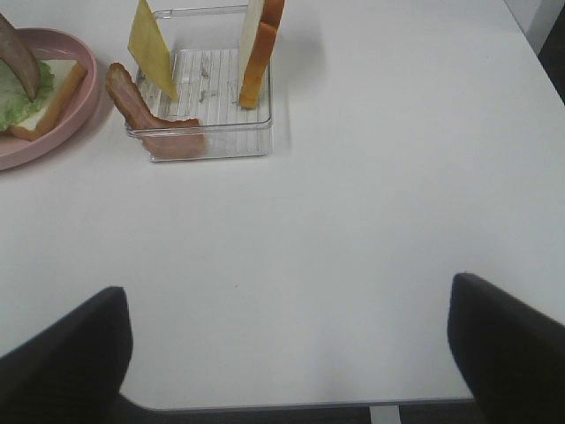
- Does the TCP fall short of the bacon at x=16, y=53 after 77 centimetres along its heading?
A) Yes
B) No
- B) No
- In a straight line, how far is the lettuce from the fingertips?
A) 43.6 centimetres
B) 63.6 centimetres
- A) 43.6 centimetres
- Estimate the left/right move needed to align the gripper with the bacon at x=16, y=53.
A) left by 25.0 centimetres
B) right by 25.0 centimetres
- A) left by 25.0 centimetres
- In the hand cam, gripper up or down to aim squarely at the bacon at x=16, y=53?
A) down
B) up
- B) up
